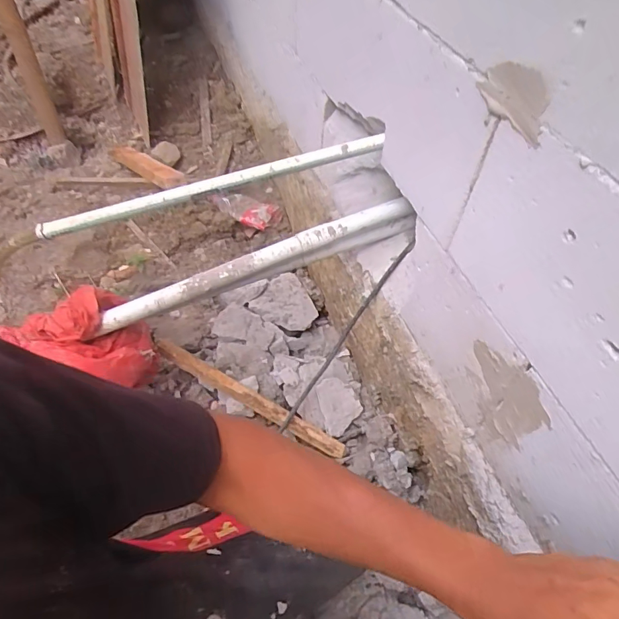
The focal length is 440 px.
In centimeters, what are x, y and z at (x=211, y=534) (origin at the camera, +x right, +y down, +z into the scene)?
(-12.3, 28.3, 55.7)

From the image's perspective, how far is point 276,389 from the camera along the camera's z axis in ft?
2.841

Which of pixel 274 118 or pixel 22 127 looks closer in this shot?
pixel 274 118

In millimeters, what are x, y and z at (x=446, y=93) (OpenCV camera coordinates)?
(148, -233, 473)

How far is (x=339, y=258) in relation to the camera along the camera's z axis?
877mm

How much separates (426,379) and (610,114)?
1.424 feet

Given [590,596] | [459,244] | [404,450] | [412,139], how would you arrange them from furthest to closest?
[404,450], [412,139], [459,244], [590,596]

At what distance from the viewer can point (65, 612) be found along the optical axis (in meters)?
0.462

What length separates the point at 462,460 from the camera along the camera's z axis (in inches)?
24.16

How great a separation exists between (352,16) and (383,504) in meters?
0.779

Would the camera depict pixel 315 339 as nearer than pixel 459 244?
No

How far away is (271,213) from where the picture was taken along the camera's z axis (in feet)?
3.949

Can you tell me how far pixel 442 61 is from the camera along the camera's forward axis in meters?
0.470

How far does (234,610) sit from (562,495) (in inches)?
15.54

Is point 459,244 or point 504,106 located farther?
point 459,244

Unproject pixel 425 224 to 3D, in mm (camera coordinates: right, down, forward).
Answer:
(156, -114, 592)

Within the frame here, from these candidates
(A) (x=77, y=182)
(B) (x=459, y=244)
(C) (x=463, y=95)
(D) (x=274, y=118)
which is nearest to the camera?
(C) (x=463, y=95)

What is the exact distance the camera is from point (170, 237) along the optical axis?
115.4 centimetres

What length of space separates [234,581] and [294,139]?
88.7 centimetres

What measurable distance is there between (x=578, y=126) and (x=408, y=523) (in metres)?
0.336

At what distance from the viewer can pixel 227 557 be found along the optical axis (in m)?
0.536

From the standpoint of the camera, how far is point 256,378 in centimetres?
86.5

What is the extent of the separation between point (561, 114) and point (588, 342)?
191 mm
